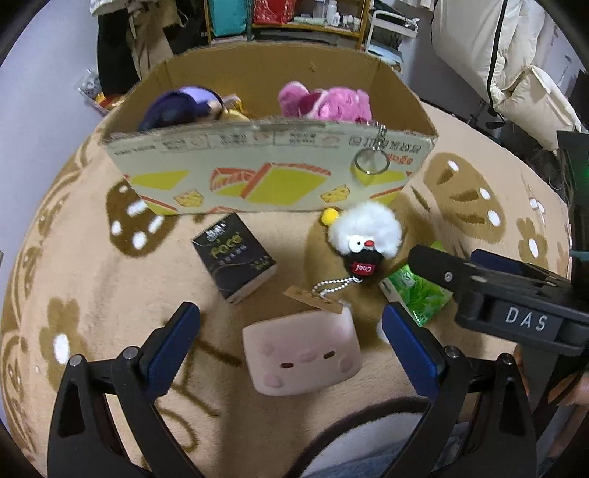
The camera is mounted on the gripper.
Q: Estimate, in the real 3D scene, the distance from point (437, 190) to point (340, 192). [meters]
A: 0.161 m
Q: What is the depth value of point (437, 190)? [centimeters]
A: 24.6 cm
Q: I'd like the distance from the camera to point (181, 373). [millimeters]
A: 149 mm
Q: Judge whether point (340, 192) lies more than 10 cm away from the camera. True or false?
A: True
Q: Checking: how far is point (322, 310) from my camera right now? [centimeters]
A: 13.9 cm
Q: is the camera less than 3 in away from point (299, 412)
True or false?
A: False
